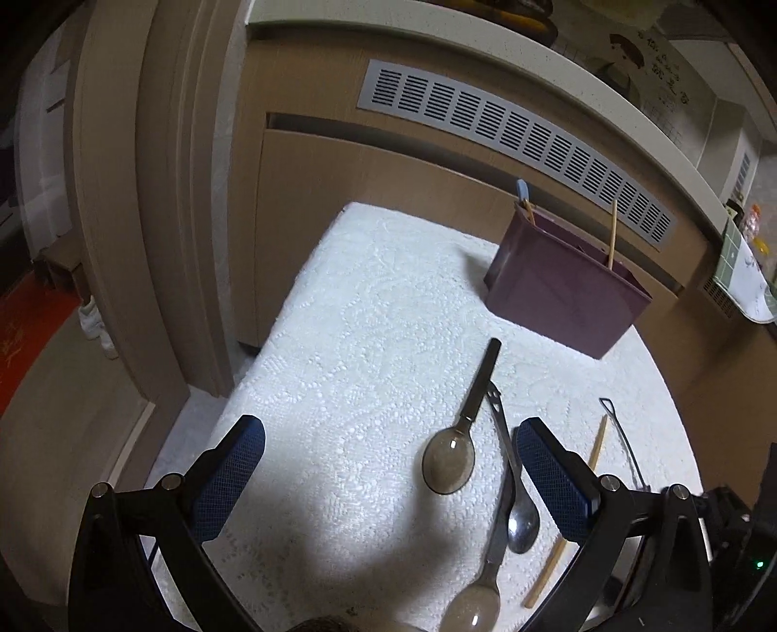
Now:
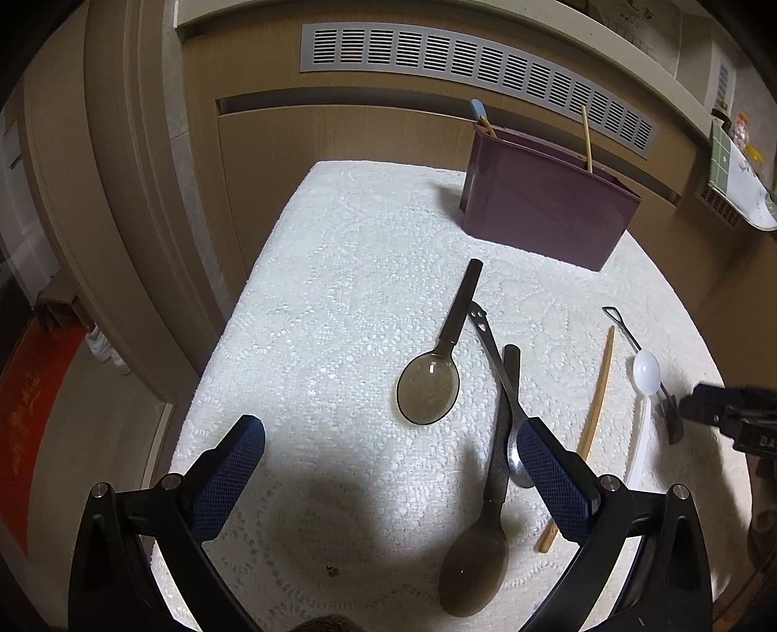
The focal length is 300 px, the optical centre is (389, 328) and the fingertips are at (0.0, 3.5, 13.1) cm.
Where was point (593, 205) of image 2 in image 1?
[606, 299]
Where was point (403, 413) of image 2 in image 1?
[424, 481]
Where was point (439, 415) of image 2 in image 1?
[453, 486]
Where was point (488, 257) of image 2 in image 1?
[506, 338]
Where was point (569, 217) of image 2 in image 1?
[584, 309]
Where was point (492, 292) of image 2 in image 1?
[507, 373]
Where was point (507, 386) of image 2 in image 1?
[513, 465]
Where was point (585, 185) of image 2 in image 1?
[603, 280]
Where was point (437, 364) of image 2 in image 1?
[457, 440]
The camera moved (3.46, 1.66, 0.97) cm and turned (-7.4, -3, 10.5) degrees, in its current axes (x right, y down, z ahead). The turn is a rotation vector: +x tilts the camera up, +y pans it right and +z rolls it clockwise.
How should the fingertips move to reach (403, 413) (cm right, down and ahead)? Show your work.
In image 1: (424, 481)
Lens distortion: too large to triangulate
Estimated depth ≈ 14.3 cm
Right of the camera ≈ 0.7 cm
Down from the camera ≈ 4.2 cm
From the fingertips = (right, down, depth) - fingertips = (0.7, 4.2, 14.3) - (0.0, 3.5, 13.1) = (0.7, 0.7, 1.2) cm
Is that point where the fingertips would close? maybe
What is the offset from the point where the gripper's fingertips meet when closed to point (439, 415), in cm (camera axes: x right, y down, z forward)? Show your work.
In image 1: (453, 486)
Lens distortion: too large to triangulate
Estimated depth ≈ 14.6 cm
Right of the camera ≈ 2.5 cm
Down from the camera ≈ 4.4 cm
From the fingertips = (right, down, depth) - fingertips = (2.5, 4.4, 14.6) - (0.0, 3.5, 13.1) = (2.5, 0.9, 1.5) cm
Is that point where the fingertips would close? maybe
